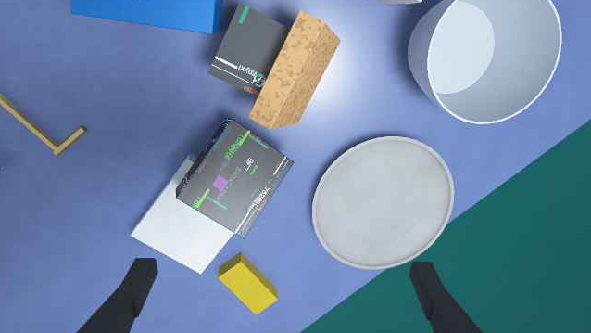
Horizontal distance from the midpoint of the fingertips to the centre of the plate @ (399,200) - 14 cm
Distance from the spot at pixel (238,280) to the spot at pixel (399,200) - 17 cm
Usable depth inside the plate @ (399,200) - 1 cm
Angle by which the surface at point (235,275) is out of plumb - 90°
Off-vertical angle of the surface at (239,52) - 90°
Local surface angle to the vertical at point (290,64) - 64°
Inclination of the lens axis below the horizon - 67°
